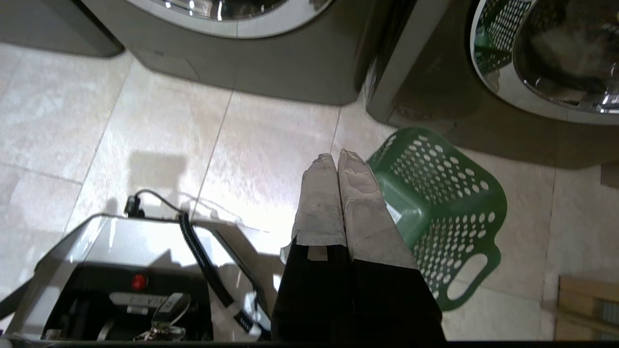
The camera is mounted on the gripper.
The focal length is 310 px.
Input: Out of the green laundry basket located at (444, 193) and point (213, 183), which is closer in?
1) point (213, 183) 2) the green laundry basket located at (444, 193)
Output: 2
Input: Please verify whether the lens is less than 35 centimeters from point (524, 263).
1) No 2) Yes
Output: 1
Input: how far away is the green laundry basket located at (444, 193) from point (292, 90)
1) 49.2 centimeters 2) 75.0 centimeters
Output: 1
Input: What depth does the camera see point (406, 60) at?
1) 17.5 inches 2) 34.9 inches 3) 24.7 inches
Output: 3
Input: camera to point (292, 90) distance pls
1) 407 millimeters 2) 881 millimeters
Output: 2
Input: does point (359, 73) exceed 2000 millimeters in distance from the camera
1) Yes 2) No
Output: 2
